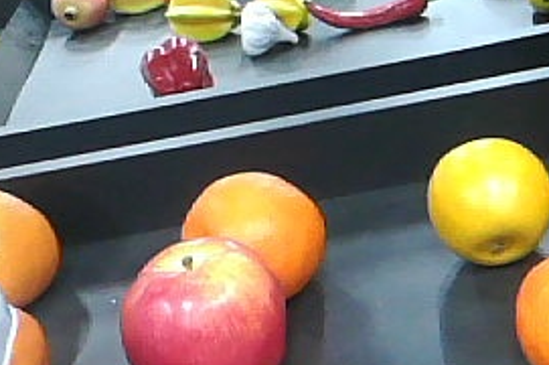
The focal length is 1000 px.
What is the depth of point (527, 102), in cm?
80.2
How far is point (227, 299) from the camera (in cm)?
56.2
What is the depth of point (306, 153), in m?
0.81
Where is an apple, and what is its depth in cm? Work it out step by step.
Position in the image: (201, 319)
Edge pixels: (122, 322), (284, 322)
Apparent span = 284 - 122 = 162 px
True span ≈ 9.1 cm
Depth = focal length * true span / apparent span = 1000 * 9.1 / 162 = 56.2 cm
